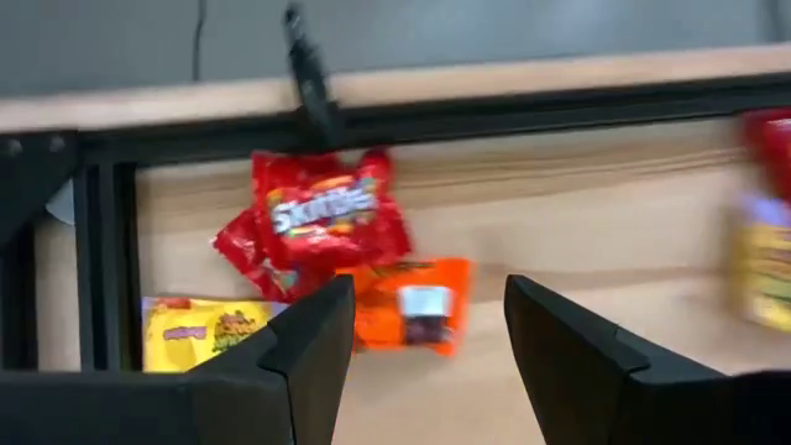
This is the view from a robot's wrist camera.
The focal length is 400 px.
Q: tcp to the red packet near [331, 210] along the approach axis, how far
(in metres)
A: approximately 0.098 metres
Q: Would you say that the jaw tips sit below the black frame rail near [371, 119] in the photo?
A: yes
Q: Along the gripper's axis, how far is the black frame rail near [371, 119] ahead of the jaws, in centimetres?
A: approximately 12.9 centimetres
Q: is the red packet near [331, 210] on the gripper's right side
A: no
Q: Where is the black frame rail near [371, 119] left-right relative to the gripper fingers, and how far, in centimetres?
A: 2.5 centimetres to the left
